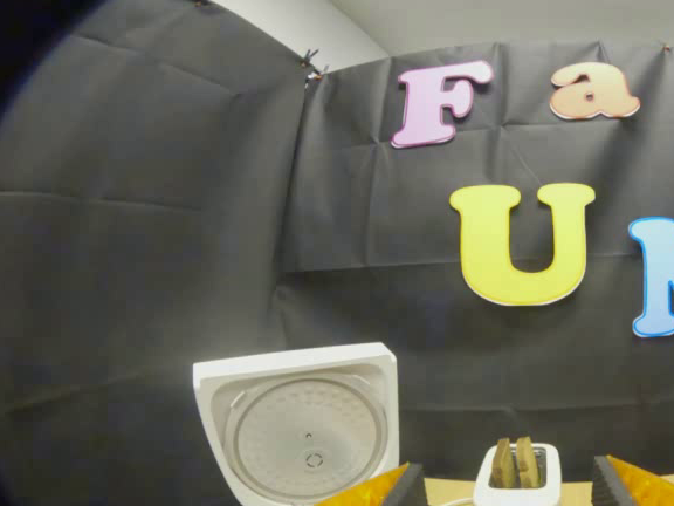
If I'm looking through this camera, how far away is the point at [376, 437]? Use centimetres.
46.2
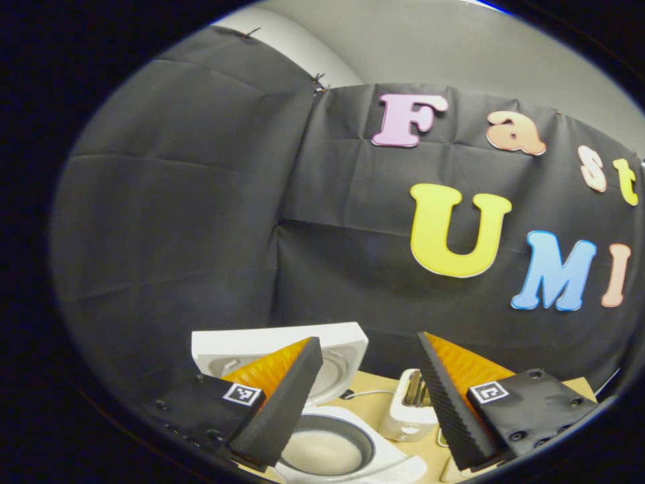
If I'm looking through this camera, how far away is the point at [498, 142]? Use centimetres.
51.9
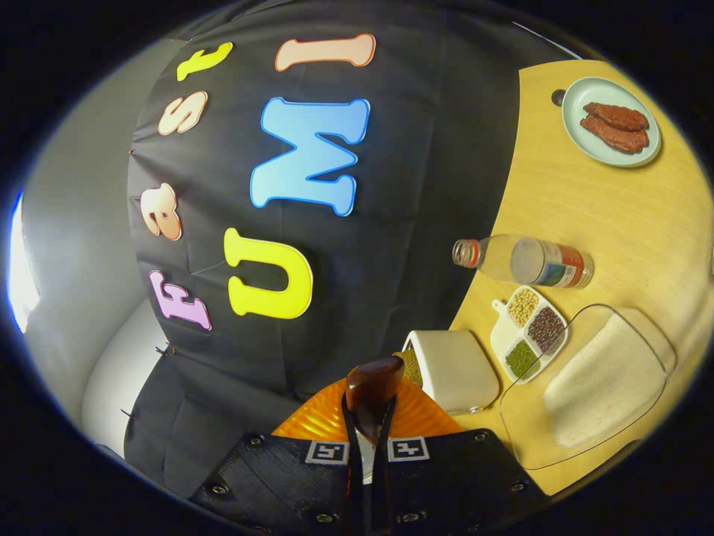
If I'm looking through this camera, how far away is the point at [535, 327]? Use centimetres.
30.5
